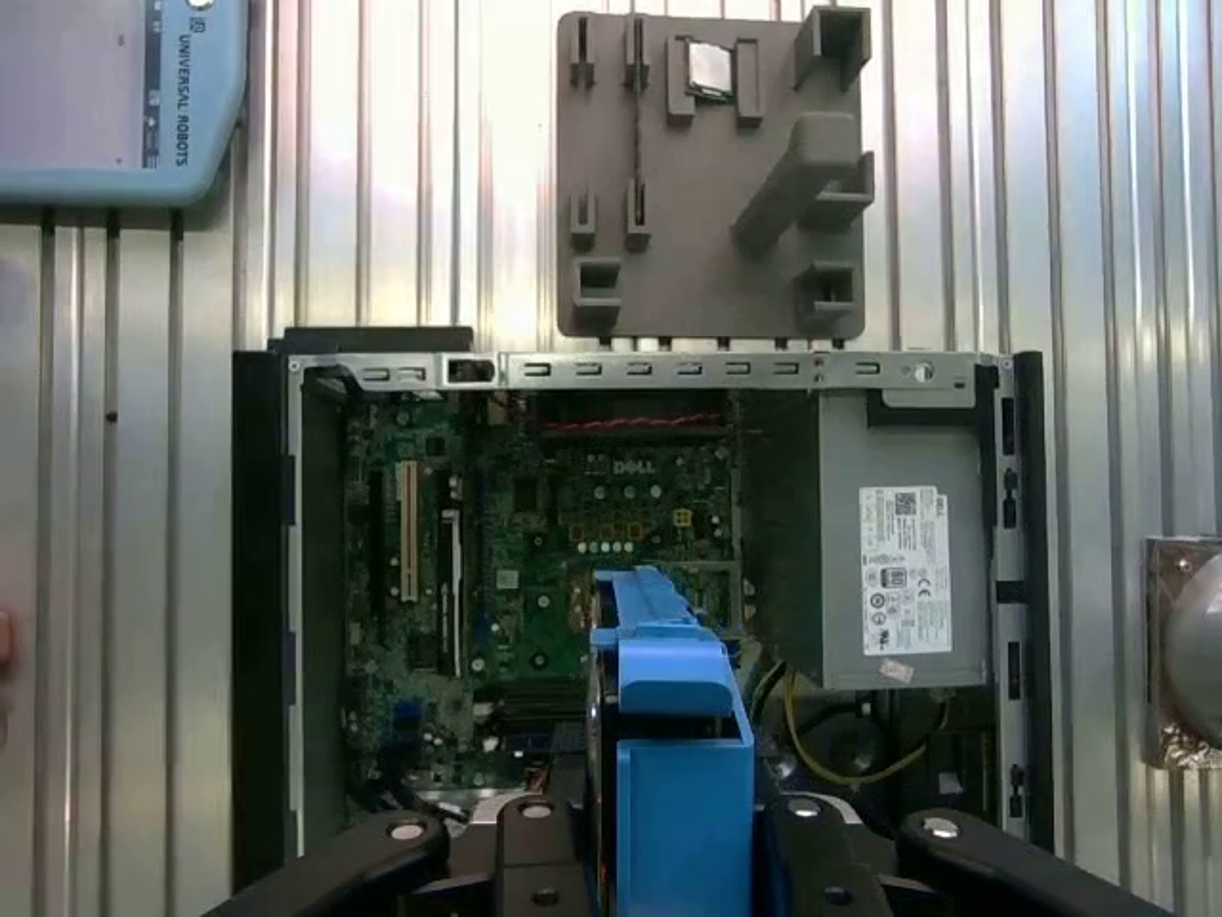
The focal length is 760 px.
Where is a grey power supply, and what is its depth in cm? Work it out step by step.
Location: (898, 554)
Edges: (870, 393), (893, 688)
Apparent size = sqrt((893 - 870)^2 + (688 - 393)^2) = 296 px
Real size: about 13.7 cm
Distance = focal length * real size / apparent size = 760 * 13.7 / 296 = 35.2 cm
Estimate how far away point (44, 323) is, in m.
0.48
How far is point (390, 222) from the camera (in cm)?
49.8
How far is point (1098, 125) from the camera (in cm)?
53.8
